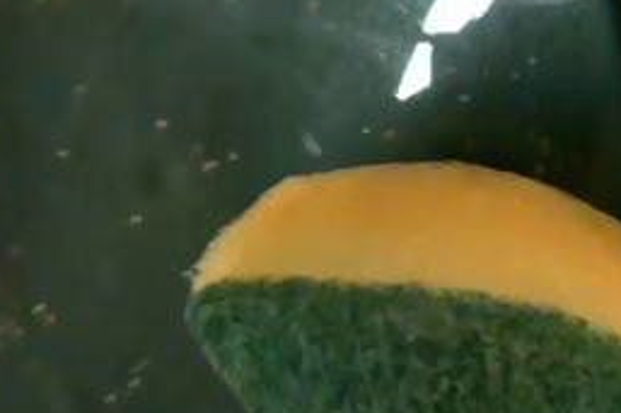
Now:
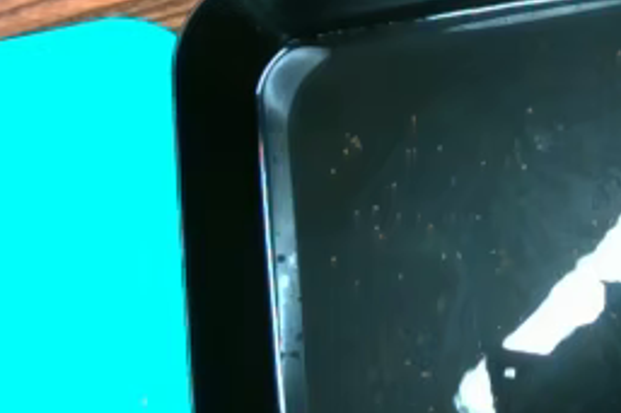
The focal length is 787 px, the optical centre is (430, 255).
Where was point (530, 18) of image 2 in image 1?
out of view
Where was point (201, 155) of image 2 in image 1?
out of view
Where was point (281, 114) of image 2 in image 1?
out of view
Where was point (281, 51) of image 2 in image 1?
out of view
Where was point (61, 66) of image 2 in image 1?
out of view
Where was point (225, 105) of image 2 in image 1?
out of view
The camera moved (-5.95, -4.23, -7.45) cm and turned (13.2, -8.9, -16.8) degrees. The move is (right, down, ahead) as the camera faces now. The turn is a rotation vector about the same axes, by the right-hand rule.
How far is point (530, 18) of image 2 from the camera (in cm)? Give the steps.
Match in image 1: out of view, so can't triangulate
Depth ≈ 22.9 cm
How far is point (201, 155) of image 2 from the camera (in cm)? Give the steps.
Match in image 1: out of view, so can't triangulate
Depth ≈ 22.6 cm
